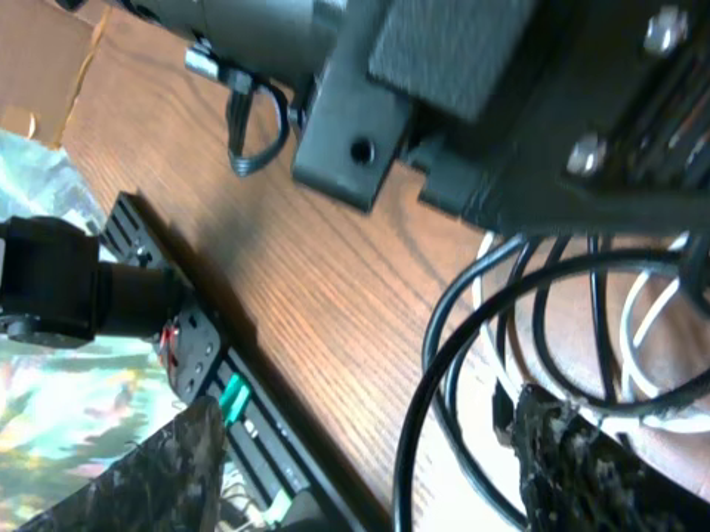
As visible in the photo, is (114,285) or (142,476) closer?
(142,476)

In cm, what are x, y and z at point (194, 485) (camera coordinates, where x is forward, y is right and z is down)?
(8.4, -2.8, 3.9)

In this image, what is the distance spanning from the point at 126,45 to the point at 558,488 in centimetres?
80.8

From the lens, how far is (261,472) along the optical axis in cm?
33.1

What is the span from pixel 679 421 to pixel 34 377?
3.858 ft

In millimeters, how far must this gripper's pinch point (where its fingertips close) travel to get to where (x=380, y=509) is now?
218

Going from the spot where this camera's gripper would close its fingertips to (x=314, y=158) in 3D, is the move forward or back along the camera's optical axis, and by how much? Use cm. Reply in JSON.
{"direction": "back", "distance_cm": 3.0}

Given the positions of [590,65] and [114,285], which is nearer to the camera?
[590,65]

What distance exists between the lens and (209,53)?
105mm

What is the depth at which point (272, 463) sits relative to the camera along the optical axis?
12.78 inches

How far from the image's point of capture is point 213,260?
44.9 centimetres

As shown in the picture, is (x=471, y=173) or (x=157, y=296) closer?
(x=471, y=173)

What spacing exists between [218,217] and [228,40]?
0.376 meters

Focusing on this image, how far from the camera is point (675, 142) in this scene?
0.085 metres

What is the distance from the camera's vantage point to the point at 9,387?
3.284 feet

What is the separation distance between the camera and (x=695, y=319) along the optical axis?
0.656 feet

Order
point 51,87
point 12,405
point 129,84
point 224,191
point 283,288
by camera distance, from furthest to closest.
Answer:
1. point 12,405
2. point 51,87
3. point 129,84
4. point 224,191
5. point 283,288

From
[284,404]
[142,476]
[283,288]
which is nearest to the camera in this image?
[142,476]

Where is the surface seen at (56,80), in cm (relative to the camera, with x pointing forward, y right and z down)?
(79.4, -49.7, -31.0)

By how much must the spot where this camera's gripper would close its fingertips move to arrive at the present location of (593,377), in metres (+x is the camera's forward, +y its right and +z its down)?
(0.127, 0.111, 0.018)

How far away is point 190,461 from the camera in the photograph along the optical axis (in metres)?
0.082

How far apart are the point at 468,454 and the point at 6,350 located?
1.053m

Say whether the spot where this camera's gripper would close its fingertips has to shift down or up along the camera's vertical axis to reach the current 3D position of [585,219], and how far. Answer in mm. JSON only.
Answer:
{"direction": "up", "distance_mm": 43}

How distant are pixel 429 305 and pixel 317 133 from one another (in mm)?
232

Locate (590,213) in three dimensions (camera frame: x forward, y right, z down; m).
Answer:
(0.087, 0.043, -0.010)

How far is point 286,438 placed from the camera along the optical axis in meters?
0.327

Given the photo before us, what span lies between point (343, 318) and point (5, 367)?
97.4cm
